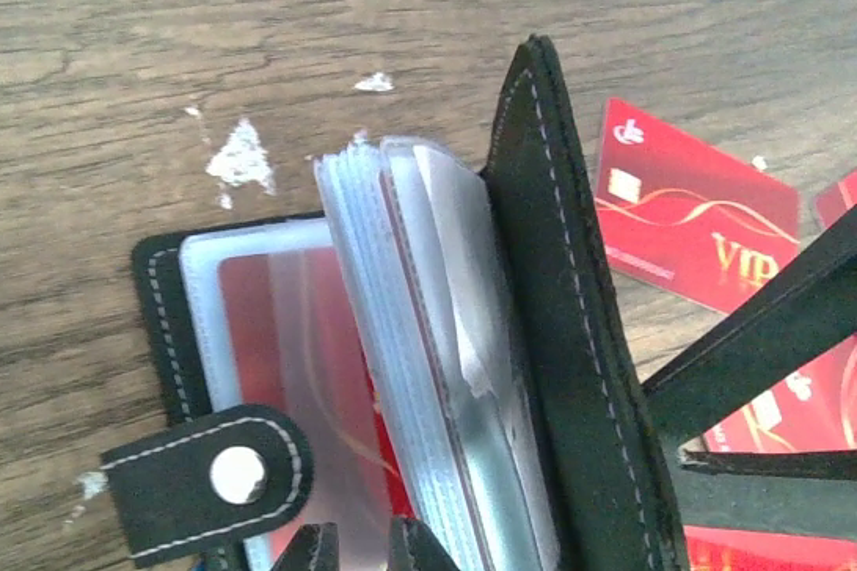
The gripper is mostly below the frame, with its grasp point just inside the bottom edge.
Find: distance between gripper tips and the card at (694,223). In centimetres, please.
15.9 cm.
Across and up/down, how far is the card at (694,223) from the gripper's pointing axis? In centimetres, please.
10.4 cm right, 2.2 cm up.
